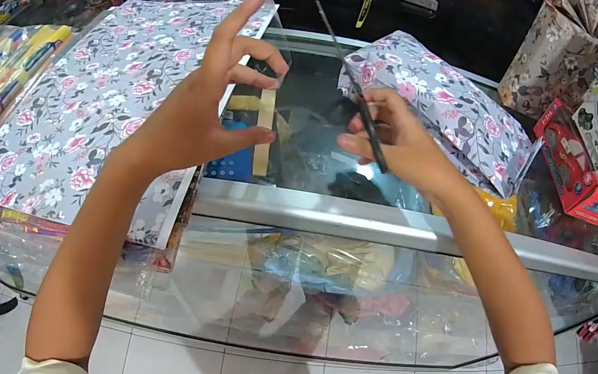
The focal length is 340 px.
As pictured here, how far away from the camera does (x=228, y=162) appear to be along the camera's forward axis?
0.426 metres

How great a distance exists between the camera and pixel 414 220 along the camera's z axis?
13.80 inches

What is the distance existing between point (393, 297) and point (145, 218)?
63.2 centimetres

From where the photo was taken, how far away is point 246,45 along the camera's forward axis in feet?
0.764

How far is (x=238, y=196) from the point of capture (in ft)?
1.116

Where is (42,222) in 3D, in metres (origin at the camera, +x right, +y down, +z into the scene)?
(-0.257, 0.025, 0.265)

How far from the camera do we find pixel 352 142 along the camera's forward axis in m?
0.304

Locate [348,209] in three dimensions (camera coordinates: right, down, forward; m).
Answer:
(0.052, 0.023, 0.347)

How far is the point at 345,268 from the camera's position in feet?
1.547

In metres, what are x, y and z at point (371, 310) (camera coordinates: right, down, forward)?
(0.164, 0.267, 0.695)

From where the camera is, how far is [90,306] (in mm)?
222

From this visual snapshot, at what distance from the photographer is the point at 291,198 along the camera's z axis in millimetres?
343

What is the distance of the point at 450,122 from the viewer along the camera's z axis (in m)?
0.359
